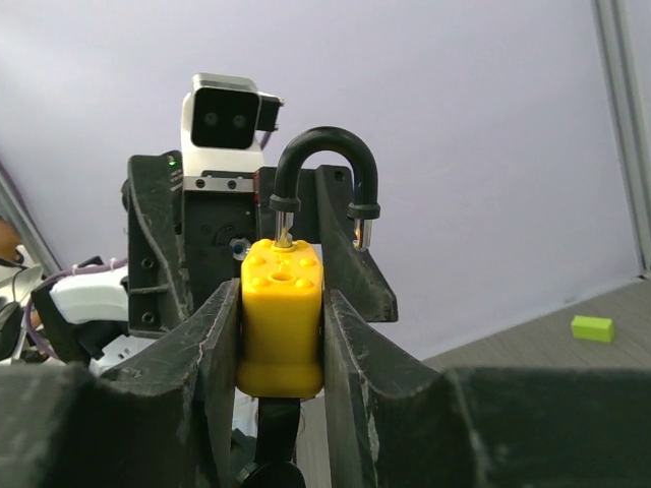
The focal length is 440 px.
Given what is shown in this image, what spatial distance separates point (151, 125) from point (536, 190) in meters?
0.684

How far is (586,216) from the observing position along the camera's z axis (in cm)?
83.6

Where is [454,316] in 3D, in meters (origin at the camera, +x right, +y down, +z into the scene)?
(0.248, 0.142, 0.877)

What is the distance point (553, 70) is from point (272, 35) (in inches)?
18.39

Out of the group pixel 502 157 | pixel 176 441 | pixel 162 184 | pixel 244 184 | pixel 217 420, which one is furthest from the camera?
pixel 502 157

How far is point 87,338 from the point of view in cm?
52.5

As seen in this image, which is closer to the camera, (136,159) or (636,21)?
(136,159)

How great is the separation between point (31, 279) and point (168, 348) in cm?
81.1

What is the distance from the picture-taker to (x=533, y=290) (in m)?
0.874

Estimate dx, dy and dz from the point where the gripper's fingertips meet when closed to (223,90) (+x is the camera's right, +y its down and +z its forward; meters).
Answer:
(-0.049, -0.112, 0.119)

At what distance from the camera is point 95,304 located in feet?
1.546

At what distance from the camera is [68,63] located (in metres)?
0.679

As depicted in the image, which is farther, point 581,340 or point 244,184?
point 581,340

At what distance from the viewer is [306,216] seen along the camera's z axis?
0.284 m

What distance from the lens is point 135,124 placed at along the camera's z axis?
2.352 ft

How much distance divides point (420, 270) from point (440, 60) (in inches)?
14.46

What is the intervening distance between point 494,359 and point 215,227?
0.616m

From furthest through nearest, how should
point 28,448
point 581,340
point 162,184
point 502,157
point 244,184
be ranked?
point 502,157 > point 581,340 > point 244,184 > point 162,184 > point 28,448

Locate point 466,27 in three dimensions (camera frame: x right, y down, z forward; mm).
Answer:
(224, -346, 720)

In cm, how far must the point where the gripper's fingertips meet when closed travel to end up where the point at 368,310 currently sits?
8.3

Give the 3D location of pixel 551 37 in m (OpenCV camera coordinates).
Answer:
(0.363, -0.334, 0.736)

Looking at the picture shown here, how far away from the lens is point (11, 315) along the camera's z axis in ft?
2.225

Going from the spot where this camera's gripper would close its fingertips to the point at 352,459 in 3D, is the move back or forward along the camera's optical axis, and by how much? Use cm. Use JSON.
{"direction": "back", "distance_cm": 8.1}

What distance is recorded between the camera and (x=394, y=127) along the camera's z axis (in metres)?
0.759

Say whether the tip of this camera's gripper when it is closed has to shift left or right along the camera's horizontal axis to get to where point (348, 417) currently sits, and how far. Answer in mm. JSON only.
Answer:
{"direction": "right", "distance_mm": 19}

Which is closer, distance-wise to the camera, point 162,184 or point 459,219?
point 162,184

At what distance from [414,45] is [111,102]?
0.506m
